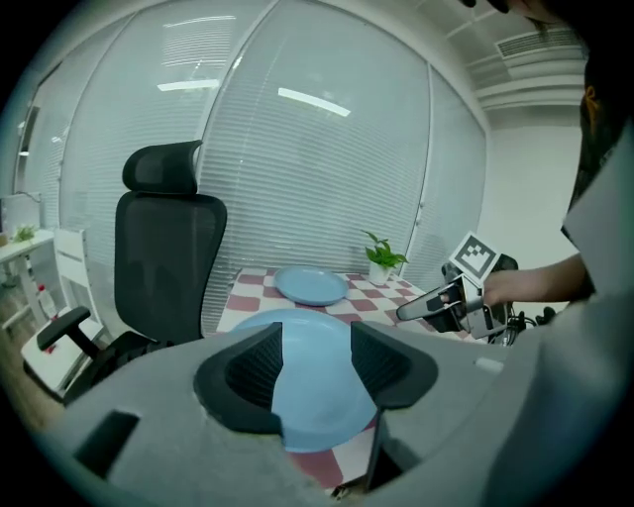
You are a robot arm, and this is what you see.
### Tell which is farther away: the blinds at pixel [326, 149] or the spot at [367, 179]. It may not be in the frame, in which case answer 'skip'.
spot at [367, 179]

### From where this photo was taken, how far away is the spot at [250, 171]? Measure in cm. Just the number.
50.2

